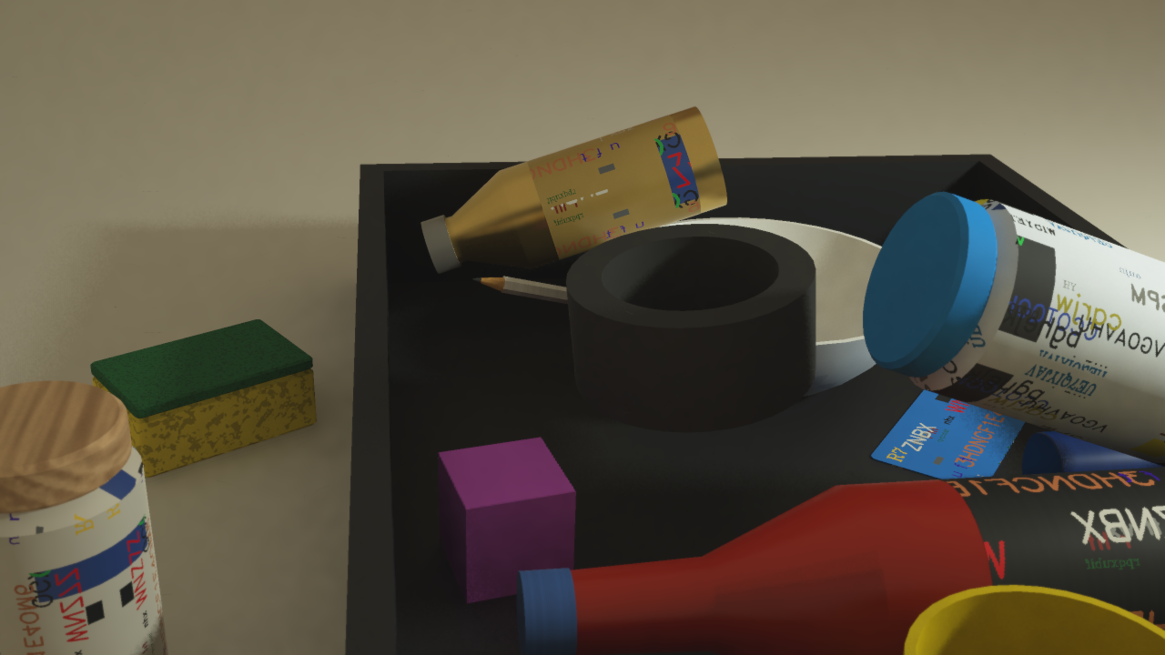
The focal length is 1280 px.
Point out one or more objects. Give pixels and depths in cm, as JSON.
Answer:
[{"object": "sponge", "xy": [210, 393], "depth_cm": 58.2}, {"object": "jar", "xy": [1023, 321], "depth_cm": 44.2}]

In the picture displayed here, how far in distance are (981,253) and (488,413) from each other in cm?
27.8

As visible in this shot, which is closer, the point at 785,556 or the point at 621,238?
the point at 785,556

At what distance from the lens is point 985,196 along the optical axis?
80.2 cm

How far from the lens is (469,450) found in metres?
0.518

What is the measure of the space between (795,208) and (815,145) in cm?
30.8

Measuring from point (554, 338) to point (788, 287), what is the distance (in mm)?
220

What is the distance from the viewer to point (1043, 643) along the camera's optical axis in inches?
14.63

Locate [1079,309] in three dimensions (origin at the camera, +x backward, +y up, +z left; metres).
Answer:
(-0.447, 0.006, -0.174)

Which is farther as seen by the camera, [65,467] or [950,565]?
[950,565]

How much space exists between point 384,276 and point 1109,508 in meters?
0.335

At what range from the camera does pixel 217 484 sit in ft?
1.890

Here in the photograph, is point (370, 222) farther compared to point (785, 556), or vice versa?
point (370, 222)

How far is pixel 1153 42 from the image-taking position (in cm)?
152.7

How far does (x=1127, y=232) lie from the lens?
916 millimetres

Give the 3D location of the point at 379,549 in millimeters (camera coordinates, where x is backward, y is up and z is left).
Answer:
(-405, -70, 65)

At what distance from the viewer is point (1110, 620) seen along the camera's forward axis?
1.179 feet

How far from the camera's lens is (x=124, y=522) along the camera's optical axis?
1.247 ft
